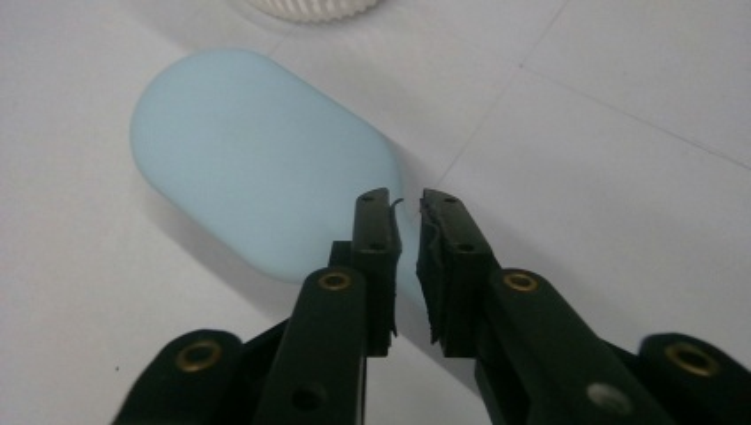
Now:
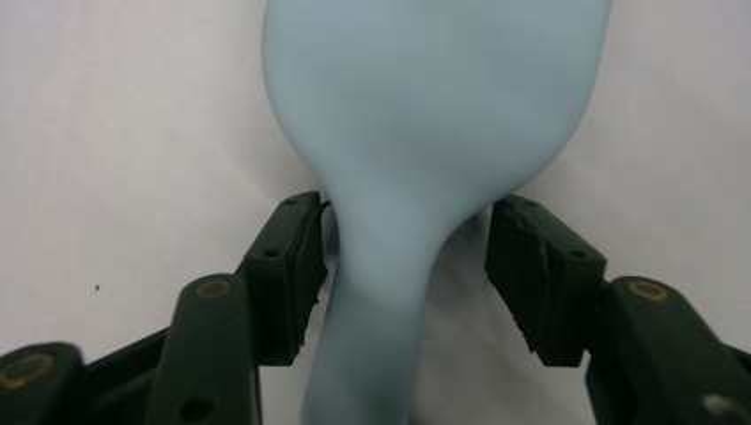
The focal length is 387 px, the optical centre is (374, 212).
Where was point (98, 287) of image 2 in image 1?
[118, 369]
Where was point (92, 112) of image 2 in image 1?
[129, 248]
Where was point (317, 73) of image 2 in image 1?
[248, 227]
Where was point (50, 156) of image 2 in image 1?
[100, 278]
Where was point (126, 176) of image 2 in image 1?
[145, 289]
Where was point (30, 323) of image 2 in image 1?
[71, 394]
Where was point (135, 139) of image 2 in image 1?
[153, 264]
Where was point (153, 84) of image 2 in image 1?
[167, 229]
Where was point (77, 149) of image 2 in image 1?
[116, 273]
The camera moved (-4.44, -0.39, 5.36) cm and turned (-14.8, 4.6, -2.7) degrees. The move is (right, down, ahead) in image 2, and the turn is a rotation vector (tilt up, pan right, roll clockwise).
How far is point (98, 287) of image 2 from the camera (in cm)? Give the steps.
Same point in image 1: (118, 369)
Lens distortion: small
Corrected for the turn = (118, 369) rotated by (14.8, -4.6, 2.7) degrees = (85, 254)
Parallax in y = 254 - 287 = -33 px
Pixels from centre = 254 - 212 = 42 px
Depth = (focal length * move down - pixels from centre * move ahead) / parallax = (387 * (-0.39) - 42 * 5.36) / (-33) = (-150.93 - 225.12) / (-33) = -376.05 / (-33) = 11.4 cm
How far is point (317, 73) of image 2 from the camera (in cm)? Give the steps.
Same point in image 1: (248, 227)
Lens distortion: small
Corrected for the turn = (248, 227) rotated by (14.8, -4.6, 2.7) degrees = (210, 117)
Parallax in x = 210 - 317 = -107 px
Pixels from centre = 210 - 374 = -164 px
Depth = (focal length * move right - pixels from centre * move ahead) / parallax = (387 * (-4.44) - (-164) * 5.36) / (-107) = (-1718.28 - (-879.04)) / (-107) = -839.24 / (-107) = 7.8 cm
